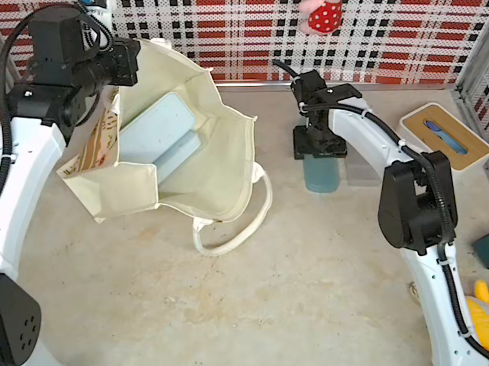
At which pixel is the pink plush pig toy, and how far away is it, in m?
(321, 10), 0.997 m
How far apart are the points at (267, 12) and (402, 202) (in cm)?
62.8
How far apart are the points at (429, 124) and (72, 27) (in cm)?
84.7
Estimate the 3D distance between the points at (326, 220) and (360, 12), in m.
0.501
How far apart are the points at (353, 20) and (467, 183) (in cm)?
45.8
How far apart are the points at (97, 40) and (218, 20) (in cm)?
47.4
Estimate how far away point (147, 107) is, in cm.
98.7
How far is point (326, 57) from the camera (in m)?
1.244
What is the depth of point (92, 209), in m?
0.985
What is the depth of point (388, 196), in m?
0.656
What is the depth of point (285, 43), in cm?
120.7
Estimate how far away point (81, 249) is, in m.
0.952
